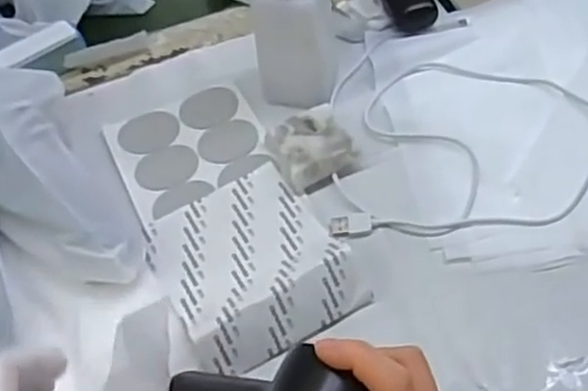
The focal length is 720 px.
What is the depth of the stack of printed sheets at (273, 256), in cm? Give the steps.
Endpoints: (193, 351), (368, 260)
Actual size ≈ 12.8 cm
Size in the image = √((368 - 193)² + (351 - 260)²) = 197 px
Depth = focal length · actual size / size in the image = 720 · 12.8 / 197 = 46.8 cm
